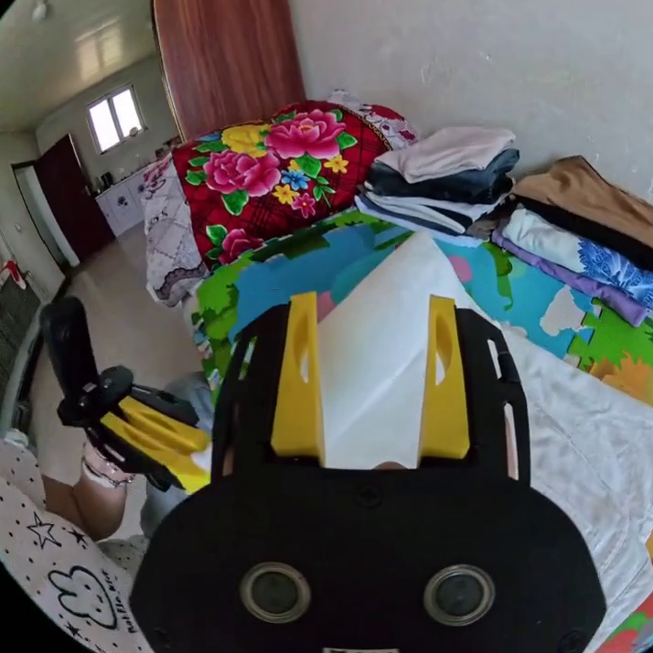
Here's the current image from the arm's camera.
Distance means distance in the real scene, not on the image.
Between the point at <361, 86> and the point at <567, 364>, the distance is 137.3 cm.
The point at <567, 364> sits 28.0 cm from the camera.
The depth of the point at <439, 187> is 52.7 cm.
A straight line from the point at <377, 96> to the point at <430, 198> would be 78.9 cm long.
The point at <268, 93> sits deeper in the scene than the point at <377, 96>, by 19.6 cm.
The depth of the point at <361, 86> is 88.5 cm.
